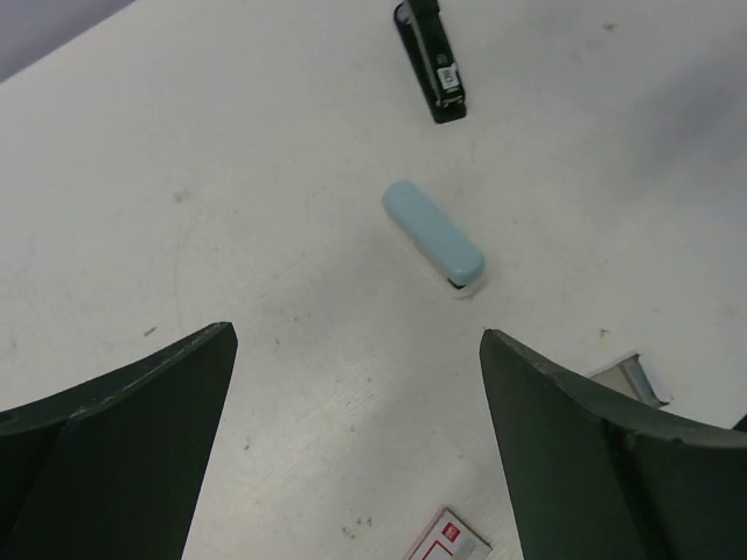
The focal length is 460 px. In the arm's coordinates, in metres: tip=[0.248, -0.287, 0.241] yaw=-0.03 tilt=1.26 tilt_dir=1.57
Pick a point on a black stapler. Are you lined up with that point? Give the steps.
Black stapler: at (441, 90)
Where the gripper would land if lowered vertically: (385, 411)
Gap right in the picture ≈ 0.050 m
Gap up in the picture ≈ 0.270 m
Picture right, in the arm's axes = (cos(yaw), sin(yaw)) = (cos(-0.03), sin(-0.03)) = (1.000, -0.030)
Picture up, in the arm's axes = (-sin(yaw), cos(yaw)) = (0.030, 1.000)
Move = gap right × picture right + gap up × picture up = 0.050 × (1.000, -0.030) + 0.270 × (0.030, 1.000) = (0.058, 0.269) m
Goal = tip + move = (0.248, -0.287) + (0.058, 0.269) = (0.306, -0.018) m
Distance to move = √(0.058² + 0.269²) = 0.275 m
Lined up (within 0.02 m)? 0.275 ≥ 0.02, so no
